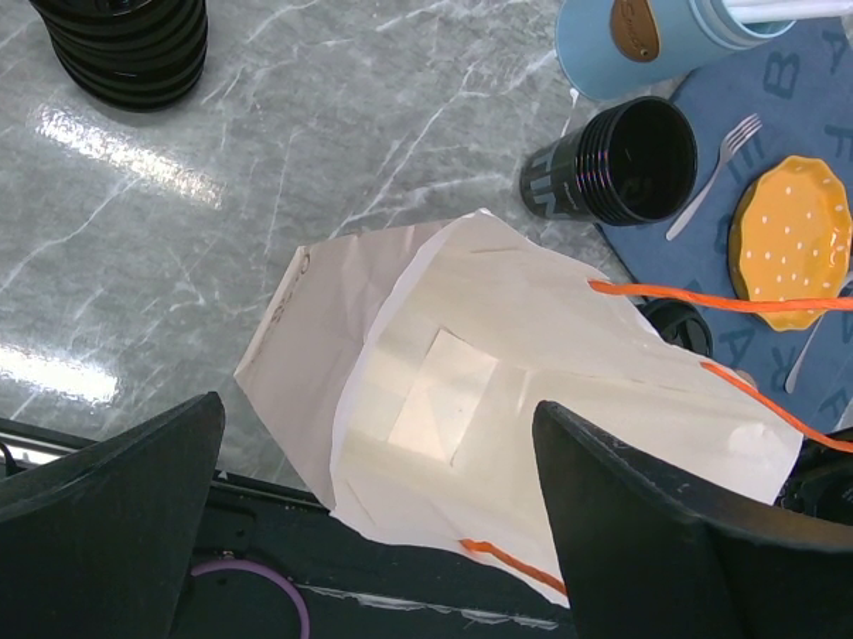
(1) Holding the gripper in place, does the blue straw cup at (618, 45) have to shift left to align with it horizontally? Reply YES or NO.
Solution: YES
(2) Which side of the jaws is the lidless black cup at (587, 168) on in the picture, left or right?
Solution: Right
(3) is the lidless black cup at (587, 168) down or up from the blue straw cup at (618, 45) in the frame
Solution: Down
